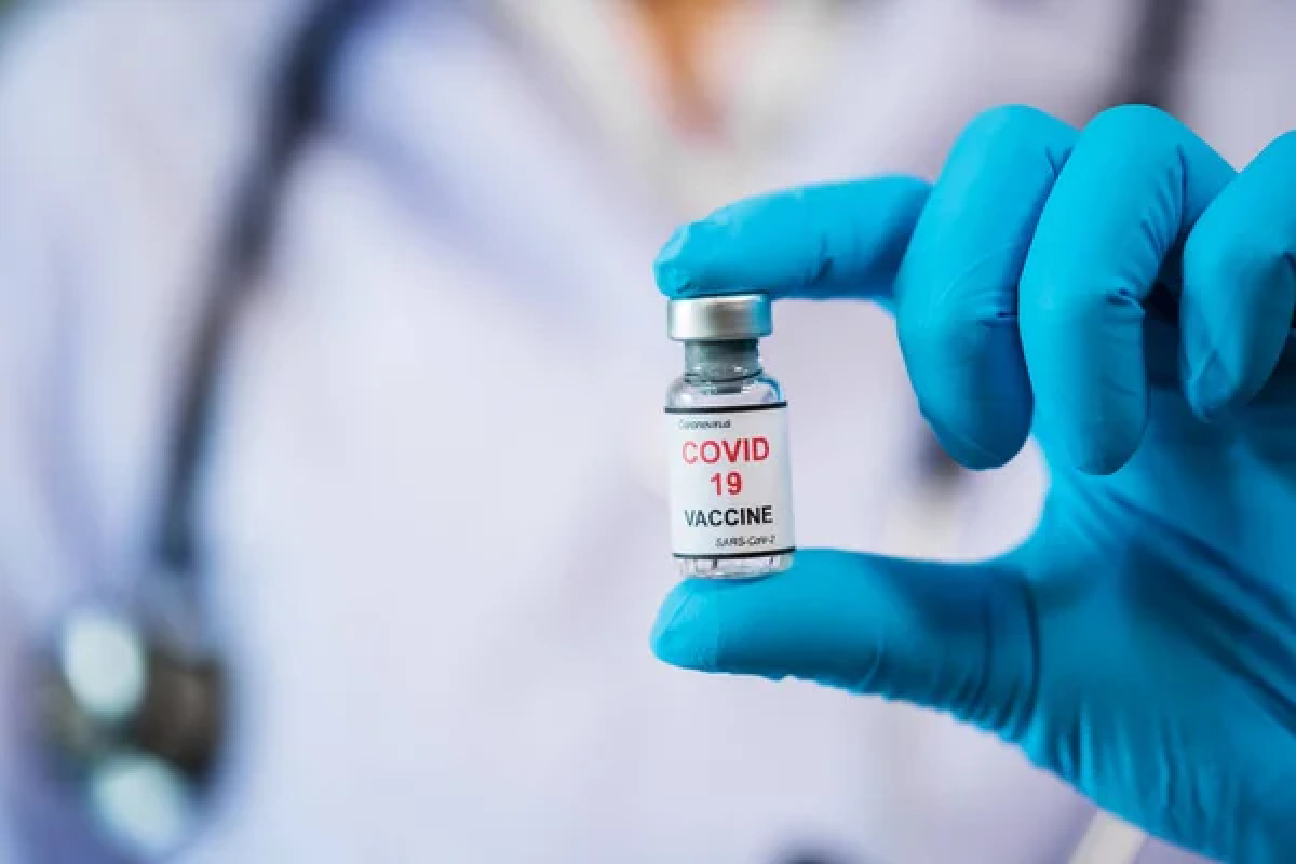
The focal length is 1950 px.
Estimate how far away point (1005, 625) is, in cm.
28.4
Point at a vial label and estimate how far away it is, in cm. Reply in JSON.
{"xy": [731, 482], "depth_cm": 25.3}
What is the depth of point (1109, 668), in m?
0.28
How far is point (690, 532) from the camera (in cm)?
25.7
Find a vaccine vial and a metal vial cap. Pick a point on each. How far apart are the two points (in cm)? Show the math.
Vaccine vial: pixel (726, 443), depth ≈ 25.3 cm
Metal vial cap: pixel (720, 318), depth ≈ 25.4 cm
Offset across the image ≈ 1.6 cm
Depth offset = 25.4 - 25.3 = 0.1 cm
Distance = √(offset across the image² + depth offset²) = √(1.6² + 0.1²) = 1.6 cm
